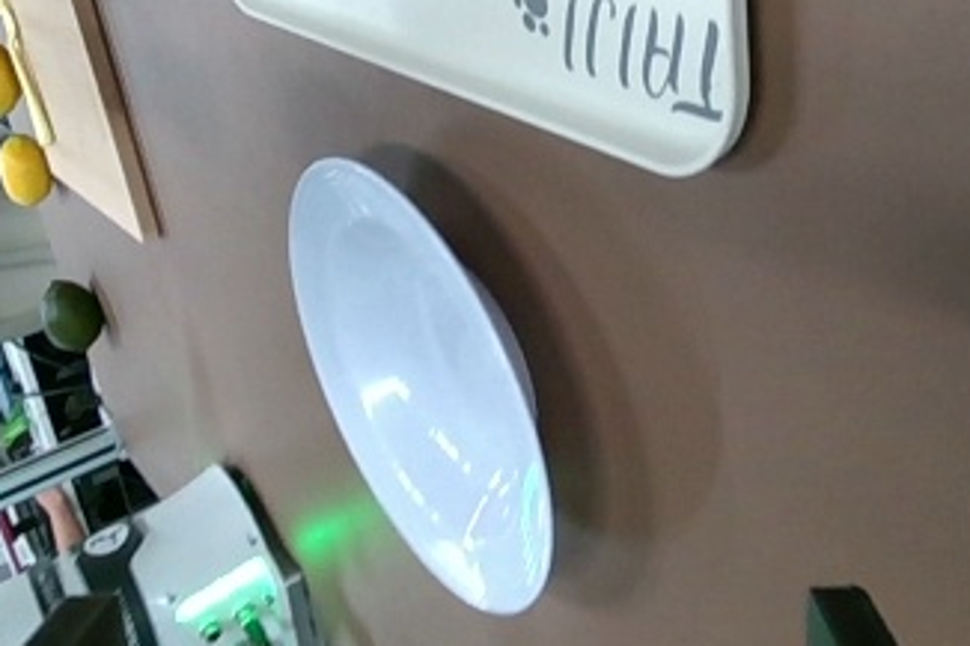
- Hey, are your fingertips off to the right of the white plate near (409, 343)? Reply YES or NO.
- YES.
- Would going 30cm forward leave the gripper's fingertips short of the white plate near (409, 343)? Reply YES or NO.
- YES.
